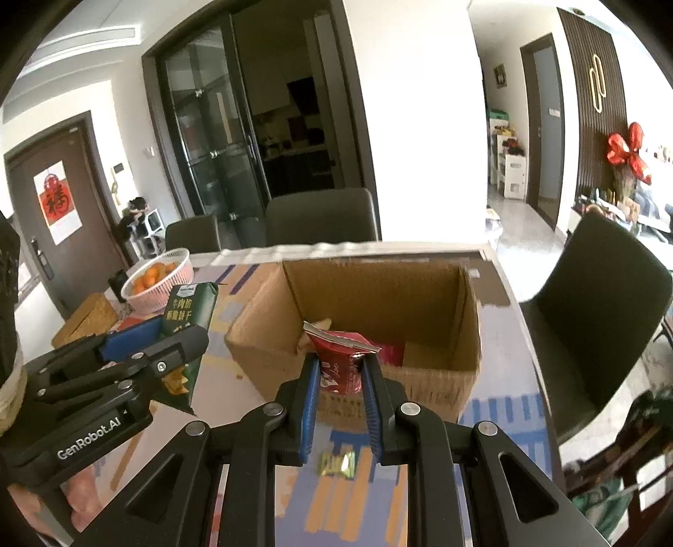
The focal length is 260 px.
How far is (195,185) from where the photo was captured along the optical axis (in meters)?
1.677

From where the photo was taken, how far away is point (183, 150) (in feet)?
4.881

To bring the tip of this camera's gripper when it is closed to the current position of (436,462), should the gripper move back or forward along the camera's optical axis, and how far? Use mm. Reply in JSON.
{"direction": "back", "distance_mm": 79}

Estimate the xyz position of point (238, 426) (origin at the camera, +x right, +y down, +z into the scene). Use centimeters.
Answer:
(-3.0, 4.0, 6.5)

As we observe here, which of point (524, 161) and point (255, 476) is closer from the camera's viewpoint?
point (255, 476)

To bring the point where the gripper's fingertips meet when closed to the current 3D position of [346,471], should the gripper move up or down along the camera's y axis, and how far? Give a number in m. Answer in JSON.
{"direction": "down", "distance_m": 0.163}

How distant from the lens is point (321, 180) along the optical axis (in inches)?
126.01

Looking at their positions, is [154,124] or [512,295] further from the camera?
[154,124]

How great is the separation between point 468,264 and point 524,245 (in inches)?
76.41

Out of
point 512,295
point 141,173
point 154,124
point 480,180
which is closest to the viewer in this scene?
point 512,295

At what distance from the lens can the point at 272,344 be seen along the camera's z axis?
31.5cm

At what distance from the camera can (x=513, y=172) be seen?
2.528 m

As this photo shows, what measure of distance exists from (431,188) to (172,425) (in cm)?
138.9

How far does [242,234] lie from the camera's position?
6.233ft

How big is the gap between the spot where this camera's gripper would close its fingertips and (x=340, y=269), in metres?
0.197

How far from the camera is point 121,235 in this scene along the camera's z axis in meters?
1.658

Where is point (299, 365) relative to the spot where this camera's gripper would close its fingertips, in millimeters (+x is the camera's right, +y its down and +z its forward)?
(-35, 26, 78)

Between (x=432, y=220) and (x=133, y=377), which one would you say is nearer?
(x=133, y=377)

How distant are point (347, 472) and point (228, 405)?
0.206 m

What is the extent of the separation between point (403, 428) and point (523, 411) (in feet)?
0.988

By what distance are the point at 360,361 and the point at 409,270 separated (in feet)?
0.656

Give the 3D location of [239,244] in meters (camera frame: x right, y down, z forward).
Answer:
(-0.821, -0.364, 1.967)

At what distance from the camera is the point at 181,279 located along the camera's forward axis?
625 millimetres

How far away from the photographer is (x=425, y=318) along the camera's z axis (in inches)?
12.73

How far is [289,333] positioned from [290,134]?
3714 millimetres

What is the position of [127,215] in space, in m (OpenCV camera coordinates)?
(-1.855, -0.648, 1.622)

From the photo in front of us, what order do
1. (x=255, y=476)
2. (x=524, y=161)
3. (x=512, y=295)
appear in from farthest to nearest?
(x=524, y=161) > (x=512, y=295) > (x=255, y=476)
